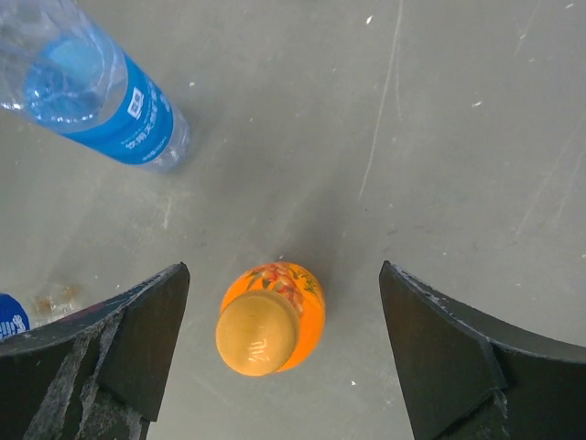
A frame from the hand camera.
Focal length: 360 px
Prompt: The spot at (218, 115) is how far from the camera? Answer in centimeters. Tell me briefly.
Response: Depth: 30.7 centimetres.

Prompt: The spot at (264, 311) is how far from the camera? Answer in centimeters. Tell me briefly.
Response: Depth: 16.9 centimetres.

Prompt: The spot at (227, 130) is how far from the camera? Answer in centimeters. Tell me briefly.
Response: Depth: 30.5 centimetres.

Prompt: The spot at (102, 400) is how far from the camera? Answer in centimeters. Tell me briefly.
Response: Depth: 8.1 centimetres.

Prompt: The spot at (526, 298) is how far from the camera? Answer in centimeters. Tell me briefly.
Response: Depth: 26.7 centimetres.

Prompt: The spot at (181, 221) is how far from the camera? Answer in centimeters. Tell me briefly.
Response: Depth: 30.2 centimetres.

